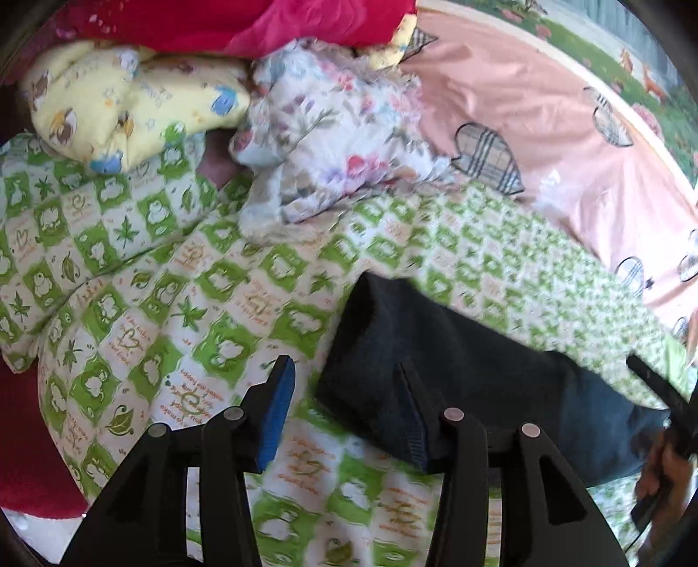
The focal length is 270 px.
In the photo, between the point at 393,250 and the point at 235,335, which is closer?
the point at 235,335

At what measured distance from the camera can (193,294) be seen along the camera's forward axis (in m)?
0.184

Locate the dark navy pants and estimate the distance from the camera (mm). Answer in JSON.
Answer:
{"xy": [449, 362], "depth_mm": 185}

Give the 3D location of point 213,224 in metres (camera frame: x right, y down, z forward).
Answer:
(-0.132, -0.069, 0.244)

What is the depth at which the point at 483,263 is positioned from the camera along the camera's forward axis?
34.2cm

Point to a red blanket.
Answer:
(244, 22)

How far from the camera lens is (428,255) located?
31.6cm

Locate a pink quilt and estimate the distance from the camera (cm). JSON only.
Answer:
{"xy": [545, 144], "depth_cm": 37.7}

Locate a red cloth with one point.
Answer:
(26, 457)

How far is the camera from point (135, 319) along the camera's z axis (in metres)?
0.159

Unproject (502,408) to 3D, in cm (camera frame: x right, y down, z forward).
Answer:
(13.1, 9.4, 17.8)

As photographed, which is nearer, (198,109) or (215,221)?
(198,109)

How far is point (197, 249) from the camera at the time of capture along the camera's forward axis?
0.698 ft

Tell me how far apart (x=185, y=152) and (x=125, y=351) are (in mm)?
205

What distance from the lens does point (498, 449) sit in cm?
6.2

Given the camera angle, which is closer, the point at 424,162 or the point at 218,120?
the point at 218,120

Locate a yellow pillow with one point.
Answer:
(130, 114)

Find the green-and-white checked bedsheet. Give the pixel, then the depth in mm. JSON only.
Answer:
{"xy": [183, 305], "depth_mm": 174}

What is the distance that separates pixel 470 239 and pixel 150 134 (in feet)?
1.343

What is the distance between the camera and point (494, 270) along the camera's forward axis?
13.42 inches

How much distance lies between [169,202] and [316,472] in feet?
0.866

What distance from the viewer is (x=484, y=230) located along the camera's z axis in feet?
1.303

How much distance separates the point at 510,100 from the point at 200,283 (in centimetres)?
61.9
